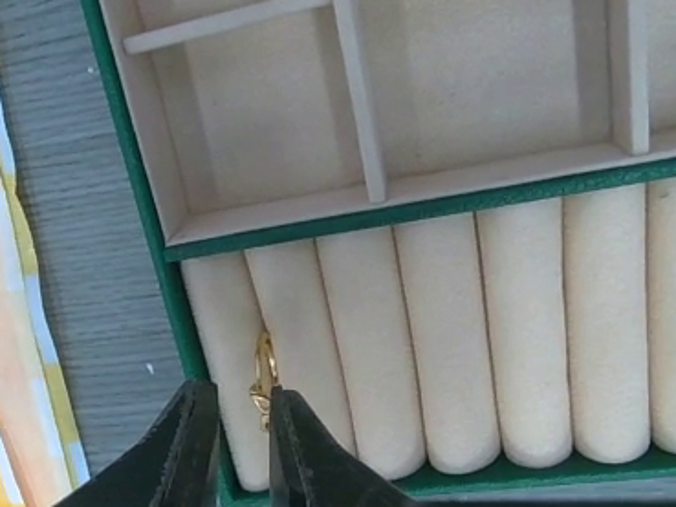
The point at [286, 50] lies at roughly 16.3 cm from the camera.
The point at [515, 421] lies at roughly 16.4 cm from the camera.
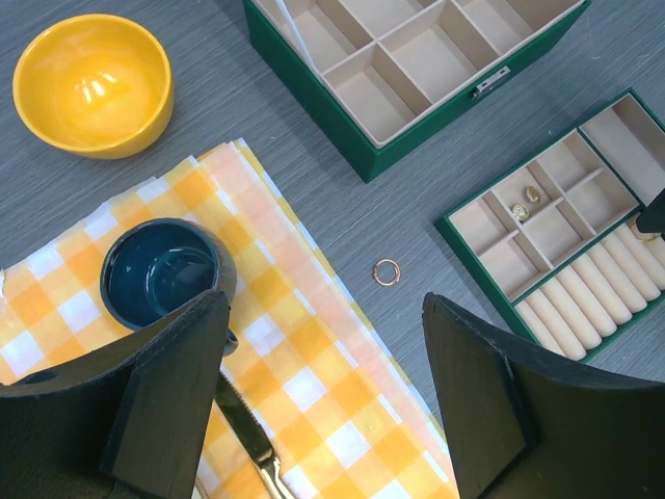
The point at [183, 75] lies at roughly 36.1 cm from the camera.
The point at [424, 252] lies at roughly 34.1 cm from the camera.
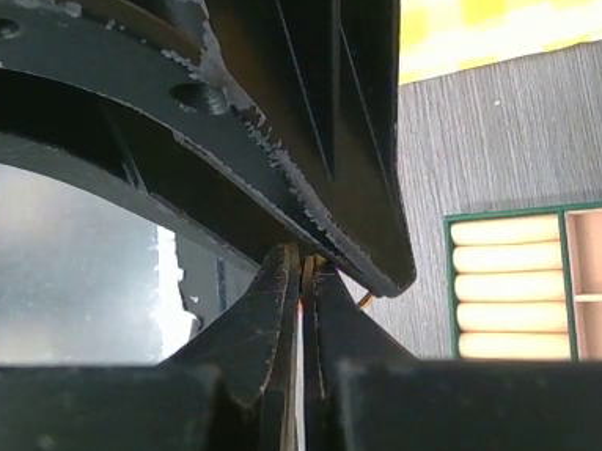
The point at [208, 52] lies at roughly 9.5 cm from the camera.
The point at [370, 82] lies at roughly 14.5 cm from the camera.
